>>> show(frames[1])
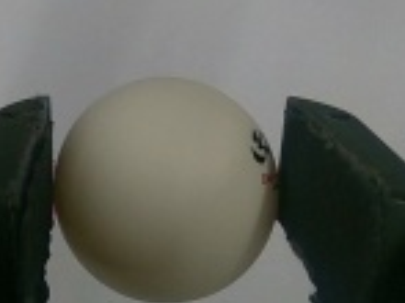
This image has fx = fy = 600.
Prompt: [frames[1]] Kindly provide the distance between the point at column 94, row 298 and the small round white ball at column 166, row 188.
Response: around 0.232 m

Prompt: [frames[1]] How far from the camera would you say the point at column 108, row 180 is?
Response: around 0.084 m

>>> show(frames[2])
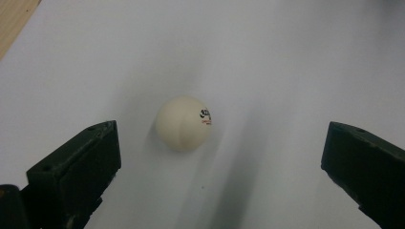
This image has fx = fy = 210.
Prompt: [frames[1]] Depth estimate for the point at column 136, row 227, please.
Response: around 0.084 m

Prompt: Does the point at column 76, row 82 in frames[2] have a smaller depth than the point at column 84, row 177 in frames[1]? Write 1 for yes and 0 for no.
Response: 0

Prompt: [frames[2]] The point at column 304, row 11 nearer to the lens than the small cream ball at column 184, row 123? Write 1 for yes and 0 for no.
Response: 0

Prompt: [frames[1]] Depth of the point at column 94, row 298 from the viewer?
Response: around 0.299 m

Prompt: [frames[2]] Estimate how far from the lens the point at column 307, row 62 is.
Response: around 0.182 m

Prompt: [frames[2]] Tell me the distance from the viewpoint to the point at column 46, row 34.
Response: around 0.235 m

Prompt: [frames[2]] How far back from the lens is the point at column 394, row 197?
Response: around 0.062 m

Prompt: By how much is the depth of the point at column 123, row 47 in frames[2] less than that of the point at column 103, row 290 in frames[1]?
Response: 0.085 m

